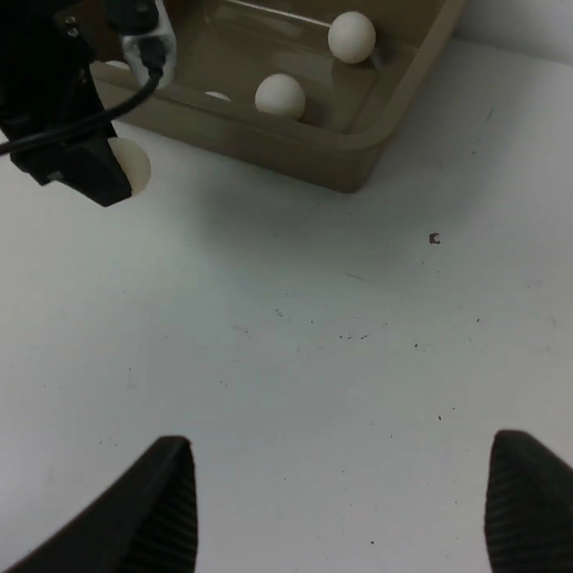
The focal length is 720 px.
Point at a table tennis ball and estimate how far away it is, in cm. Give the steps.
Pixel: (350, 33)
Edge pixels: (328, 37), (375, 37)
Size in pixels = 375 - 328 = 47 px
Actual size: about 3.9 cm
Depth = focal length * actual size / size in pixels = 720 * 3.9 / 47 = 59.7 cm
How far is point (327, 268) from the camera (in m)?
0.524
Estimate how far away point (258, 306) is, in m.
0.512
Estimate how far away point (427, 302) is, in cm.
50.4
